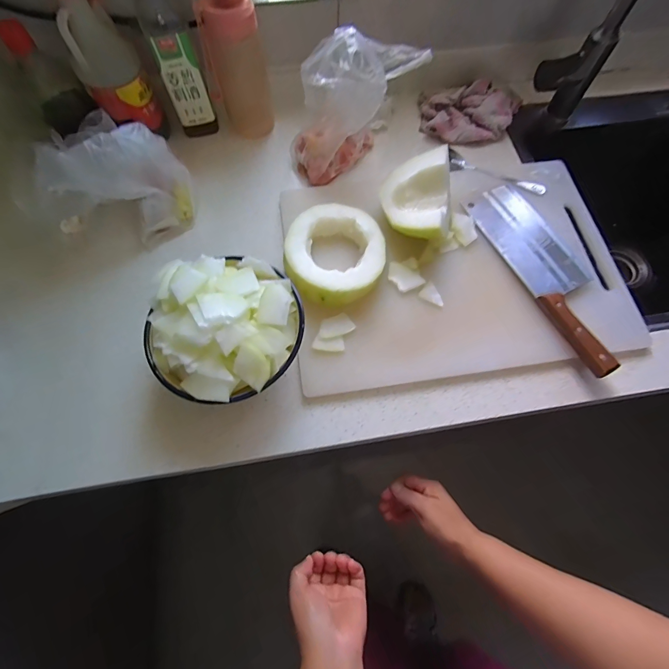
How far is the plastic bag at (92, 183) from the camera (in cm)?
47.5
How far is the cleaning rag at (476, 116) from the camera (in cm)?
59.2
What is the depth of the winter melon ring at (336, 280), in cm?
48.3
